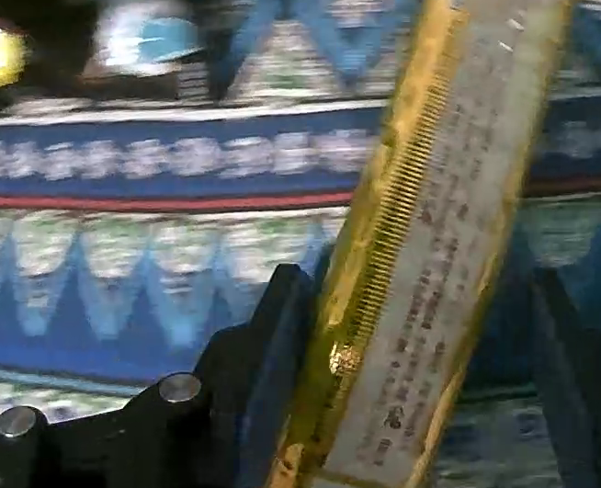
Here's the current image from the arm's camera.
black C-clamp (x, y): black C-clamp not found
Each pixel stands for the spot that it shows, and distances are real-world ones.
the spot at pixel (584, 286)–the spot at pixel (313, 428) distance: 0.080 m
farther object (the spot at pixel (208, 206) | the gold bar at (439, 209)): the spot at pixel (208, 206)
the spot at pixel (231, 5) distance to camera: 0.155 m
